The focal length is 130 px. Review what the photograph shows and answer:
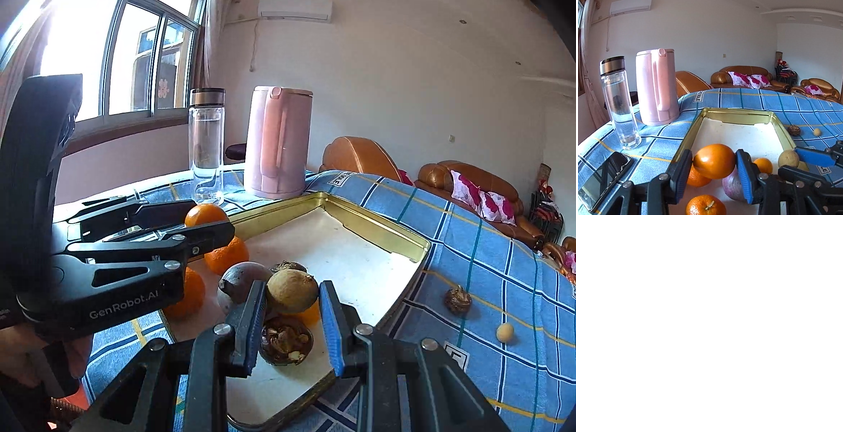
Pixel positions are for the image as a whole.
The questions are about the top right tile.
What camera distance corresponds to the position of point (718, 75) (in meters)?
2.65

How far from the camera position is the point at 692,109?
1.412 ft

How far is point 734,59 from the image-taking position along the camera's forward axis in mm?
3027

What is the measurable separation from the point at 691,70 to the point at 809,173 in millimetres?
2667

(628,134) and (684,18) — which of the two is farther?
(684,18)

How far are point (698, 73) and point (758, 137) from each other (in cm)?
253.2

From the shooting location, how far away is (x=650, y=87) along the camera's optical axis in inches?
12.53

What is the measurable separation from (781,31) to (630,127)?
5142 millimetres

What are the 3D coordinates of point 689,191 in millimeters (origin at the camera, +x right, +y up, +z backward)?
(-32, -121, -151)

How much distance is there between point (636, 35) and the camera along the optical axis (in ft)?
5.70

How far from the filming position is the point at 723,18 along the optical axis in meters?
2.53

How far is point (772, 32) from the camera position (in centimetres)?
351.3

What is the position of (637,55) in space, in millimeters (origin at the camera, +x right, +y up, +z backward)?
(-209, 158, -297)

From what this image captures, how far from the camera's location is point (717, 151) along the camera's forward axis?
0.10 meters

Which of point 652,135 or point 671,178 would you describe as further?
point 652,135

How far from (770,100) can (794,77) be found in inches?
158.02

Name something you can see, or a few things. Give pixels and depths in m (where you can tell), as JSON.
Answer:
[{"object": "gold tin tray", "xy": [687, 136], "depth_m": 0.220}, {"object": "phone", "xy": [604, 177]}, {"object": "smooth orange fruit", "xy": [714, 161], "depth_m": 0.099}, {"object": "blue plaid-covered table", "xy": [758, 101], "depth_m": 0.439}]

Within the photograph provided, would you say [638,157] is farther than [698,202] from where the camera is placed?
Yes
